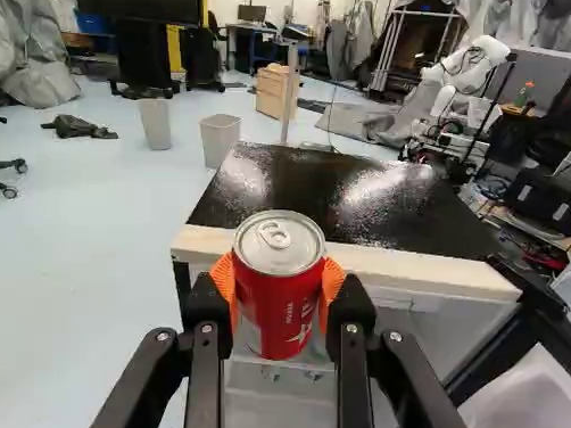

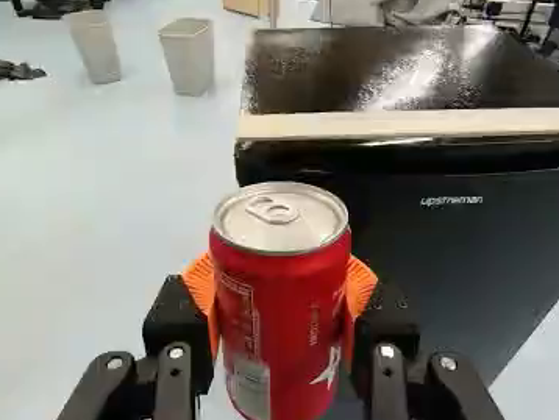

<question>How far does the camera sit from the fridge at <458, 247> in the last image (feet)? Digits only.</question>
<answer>1.5</answer>
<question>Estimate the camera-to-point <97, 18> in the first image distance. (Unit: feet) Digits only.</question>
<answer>13.4</answer>
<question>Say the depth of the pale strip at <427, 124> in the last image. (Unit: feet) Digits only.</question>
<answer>1.4</answer>
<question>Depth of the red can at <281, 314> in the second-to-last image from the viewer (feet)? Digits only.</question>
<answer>0.6</answer>
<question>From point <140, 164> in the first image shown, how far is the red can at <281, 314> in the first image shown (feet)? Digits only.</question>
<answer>7.9</answer>
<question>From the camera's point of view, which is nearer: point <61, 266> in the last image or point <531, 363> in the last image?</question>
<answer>point <531, 363> in the last image</answer>
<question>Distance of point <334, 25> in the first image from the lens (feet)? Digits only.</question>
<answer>21.5</answer>
